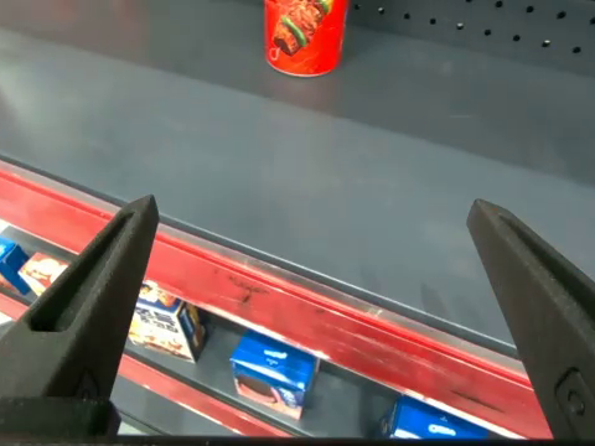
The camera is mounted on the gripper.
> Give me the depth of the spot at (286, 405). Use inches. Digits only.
20.3
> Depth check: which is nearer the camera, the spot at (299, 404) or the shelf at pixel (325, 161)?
shelf at pixel (325, 161)
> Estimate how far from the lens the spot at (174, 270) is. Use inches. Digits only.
10.8
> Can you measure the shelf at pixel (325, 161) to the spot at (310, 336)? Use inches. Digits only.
5.0
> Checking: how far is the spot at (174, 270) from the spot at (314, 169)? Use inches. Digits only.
4.8
